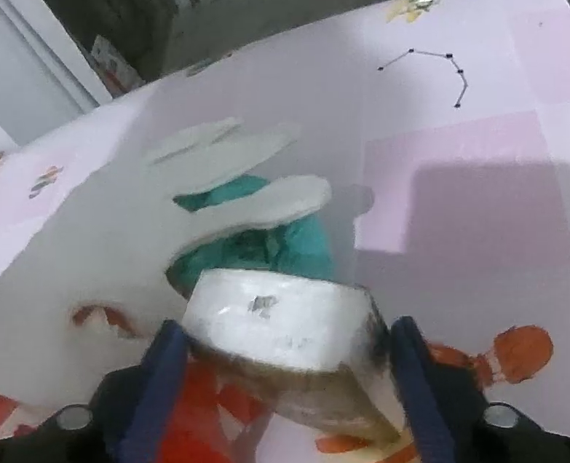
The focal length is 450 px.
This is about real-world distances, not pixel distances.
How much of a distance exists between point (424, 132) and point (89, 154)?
0.321m

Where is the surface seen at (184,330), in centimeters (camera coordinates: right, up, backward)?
(-2.7, -2.6, -11.5)

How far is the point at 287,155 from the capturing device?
10.38 inches

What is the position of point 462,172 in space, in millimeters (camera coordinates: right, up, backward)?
(85, 28, -203)

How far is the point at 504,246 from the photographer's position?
0.172 metres

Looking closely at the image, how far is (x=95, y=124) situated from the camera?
1.450 ft

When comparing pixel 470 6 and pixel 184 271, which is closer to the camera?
pixel 184 271

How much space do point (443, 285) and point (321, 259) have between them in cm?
5.2

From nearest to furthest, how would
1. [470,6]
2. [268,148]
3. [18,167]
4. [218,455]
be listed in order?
[218,455] < [268,148] < [470,6] < [18,167]

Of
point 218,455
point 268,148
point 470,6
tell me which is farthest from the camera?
point 470,6

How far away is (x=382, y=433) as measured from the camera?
5.43 inches

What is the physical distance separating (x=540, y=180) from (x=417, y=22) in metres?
0.169

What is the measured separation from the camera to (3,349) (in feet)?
0.425

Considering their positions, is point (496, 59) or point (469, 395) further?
point (496, 59)

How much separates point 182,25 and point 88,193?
2221mm

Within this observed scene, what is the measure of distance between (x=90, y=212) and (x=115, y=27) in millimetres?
2086

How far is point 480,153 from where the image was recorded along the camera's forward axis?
0.671 feet

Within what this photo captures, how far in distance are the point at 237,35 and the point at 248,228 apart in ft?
5.709

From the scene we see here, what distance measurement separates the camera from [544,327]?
0.145 meters

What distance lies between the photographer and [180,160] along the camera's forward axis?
181 millimetres

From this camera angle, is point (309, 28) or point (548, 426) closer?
point (548, 426)

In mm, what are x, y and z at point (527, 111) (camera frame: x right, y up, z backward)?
(128, 63, -206)

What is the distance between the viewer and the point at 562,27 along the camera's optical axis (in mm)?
227
